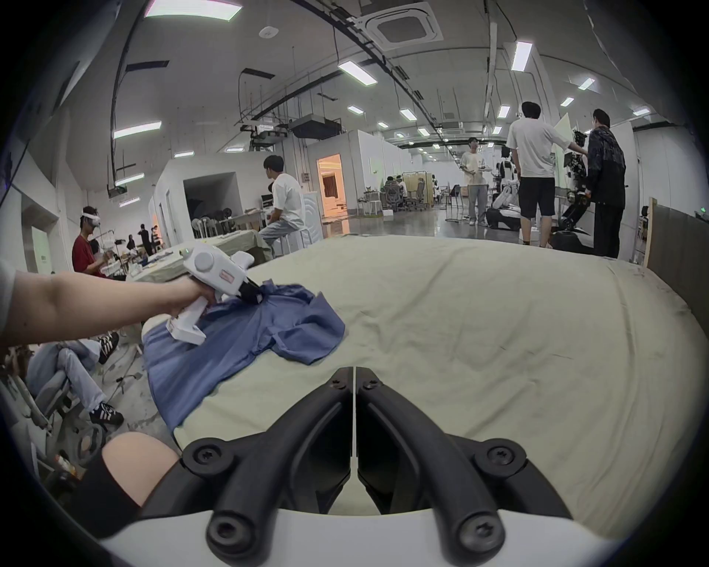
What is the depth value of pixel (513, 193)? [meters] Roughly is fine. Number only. 2.9
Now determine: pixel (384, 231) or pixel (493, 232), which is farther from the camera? pixel (384, 231)
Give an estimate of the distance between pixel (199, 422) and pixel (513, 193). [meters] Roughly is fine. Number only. 4.5
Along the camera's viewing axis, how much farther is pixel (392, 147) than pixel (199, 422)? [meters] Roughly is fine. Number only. 6.8
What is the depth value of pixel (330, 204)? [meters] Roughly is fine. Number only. 7.8
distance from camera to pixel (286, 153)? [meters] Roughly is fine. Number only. 6.8
